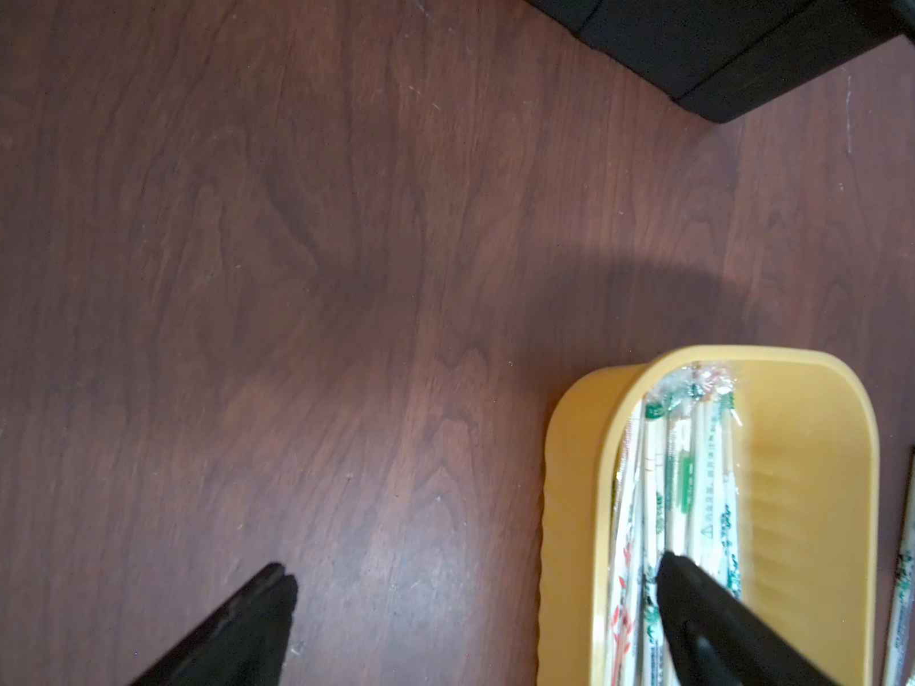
### How far are the pincers' tips from the shallow yellow plastic tray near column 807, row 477 in cm?
about 21.0 cm

